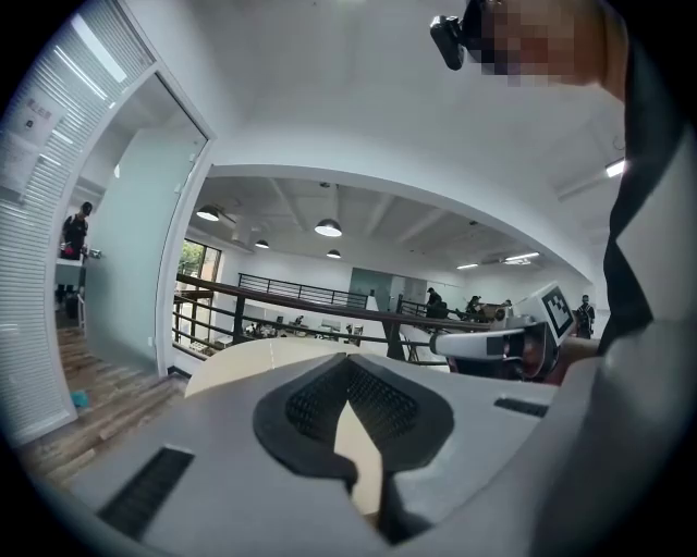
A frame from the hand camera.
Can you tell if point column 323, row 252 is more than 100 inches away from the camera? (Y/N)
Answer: Y
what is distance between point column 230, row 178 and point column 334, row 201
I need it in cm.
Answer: Approx. 286.5 centimeters
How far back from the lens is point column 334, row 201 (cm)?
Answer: Approx. 446.6 centimeters
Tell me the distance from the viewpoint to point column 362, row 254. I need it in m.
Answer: Approx. 7.258 meters
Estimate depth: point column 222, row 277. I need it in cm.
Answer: Approx. 580.2 centimeters
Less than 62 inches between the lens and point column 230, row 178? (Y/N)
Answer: N
